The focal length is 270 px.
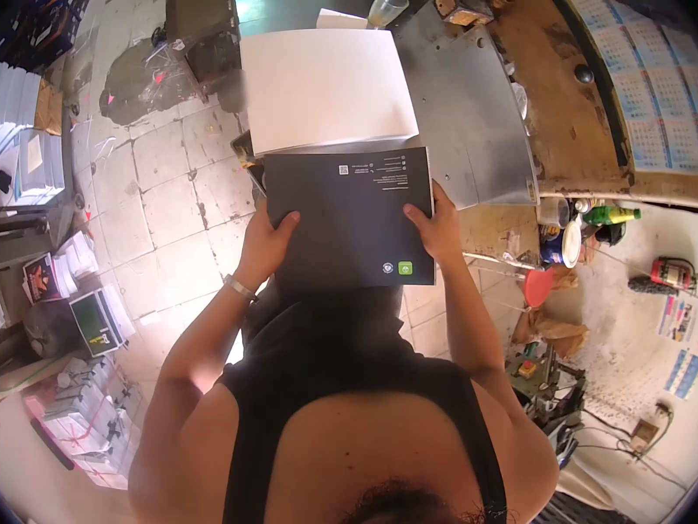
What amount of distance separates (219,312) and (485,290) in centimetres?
160.7

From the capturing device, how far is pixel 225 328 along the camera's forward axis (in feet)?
1.144

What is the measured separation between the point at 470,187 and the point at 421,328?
3.386 ft

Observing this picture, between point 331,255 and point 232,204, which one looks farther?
point 232,204

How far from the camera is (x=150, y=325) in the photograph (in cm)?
98.2

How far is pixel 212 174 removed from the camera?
41.25 inches

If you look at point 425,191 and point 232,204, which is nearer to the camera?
point 425,191

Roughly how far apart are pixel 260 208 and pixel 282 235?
6.1 centimetres

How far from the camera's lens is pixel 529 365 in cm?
105.1

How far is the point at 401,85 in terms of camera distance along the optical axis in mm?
428

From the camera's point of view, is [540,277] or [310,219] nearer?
[310,219]

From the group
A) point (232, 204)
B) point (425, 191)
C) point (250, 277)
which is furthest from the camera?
point (232, 204)

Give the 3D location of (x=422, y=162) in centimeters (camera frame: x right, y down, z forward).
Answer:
(12.8, -17.2, 43.4)

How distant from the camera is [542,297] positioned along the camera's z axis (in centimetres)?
123.6

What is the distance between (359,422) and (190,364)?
27.2cm

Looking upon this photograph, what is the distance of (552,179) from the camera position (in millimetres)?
386

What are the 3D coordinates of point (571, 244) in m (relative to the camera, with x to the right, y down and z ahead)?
(0.486, -0.039, 0.439)

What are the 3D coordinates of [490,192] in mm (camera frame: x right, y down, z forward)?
(321, -156, 537)

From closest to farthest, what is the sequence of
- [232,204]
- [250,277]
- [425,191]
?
[250,277] < [425,191] < [232,204]

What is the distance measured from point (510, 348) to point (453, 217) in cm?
179.4

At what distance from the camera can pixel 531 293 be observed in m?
1.185

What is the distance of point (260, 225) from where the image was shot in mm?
395

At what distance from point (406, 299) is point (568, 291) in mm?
1091
